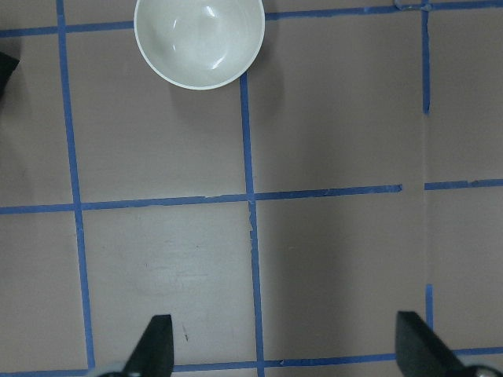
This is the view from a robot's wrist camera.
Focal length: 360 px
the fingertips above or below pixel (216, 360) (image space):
above
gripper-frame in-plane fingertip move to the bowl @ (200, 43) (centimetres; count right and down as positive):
[-8.5, -21.2]
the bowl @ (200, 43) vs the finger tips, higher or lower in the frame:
higher
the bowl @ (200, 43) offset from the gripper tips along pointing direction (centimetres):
34.1
